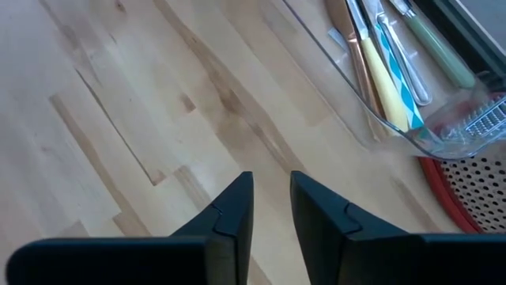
sideways and up-down gripper shift to the utensil at 452,66 - 20.6 cm to the right; 3.5 cm up
the utensil at 452,66 forward separation from the fingertips along the approach axis - 19.0 cm
